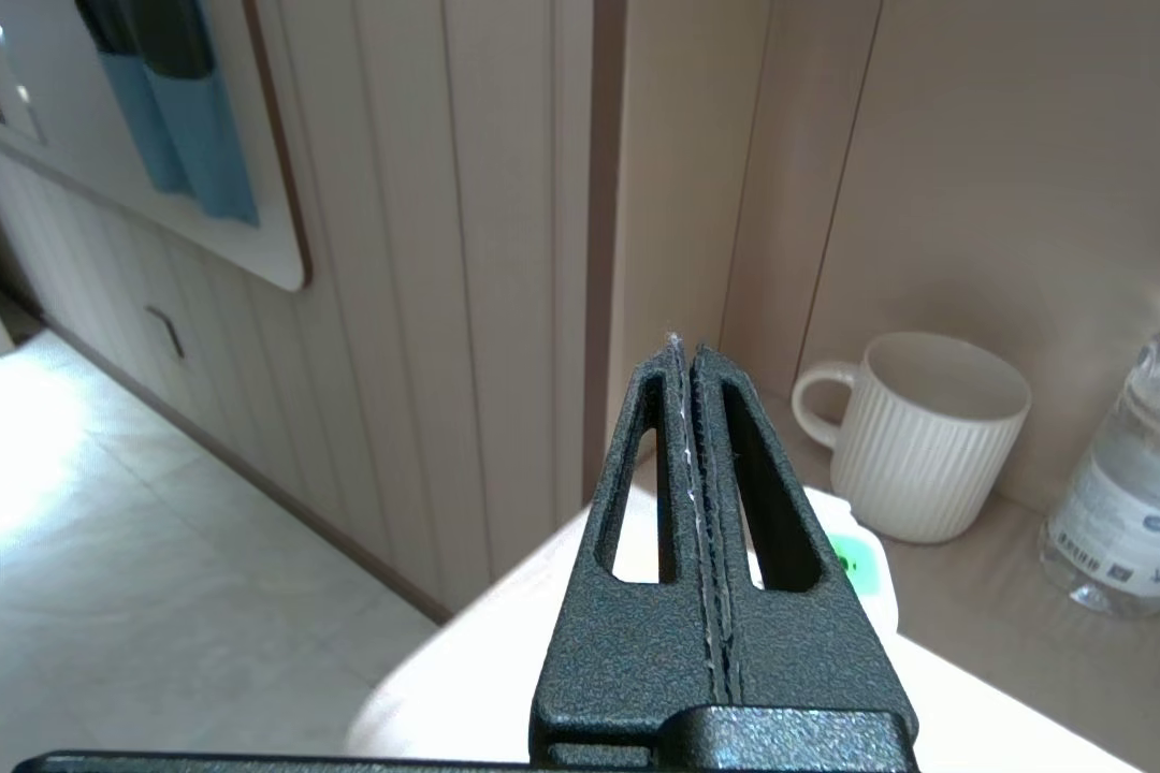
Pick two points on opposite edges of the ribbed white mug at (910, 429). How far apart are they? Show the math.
True size ≈ 12.0 cm
Opposite edges: (801, 375), (997, 473)
Size in pixels = √((997 − 801)² + (473 − 375)²) = 219 px
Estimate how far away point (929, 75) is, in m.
0.335
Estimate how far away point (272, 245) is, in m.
0.947
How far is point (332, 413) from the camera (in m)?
1.096
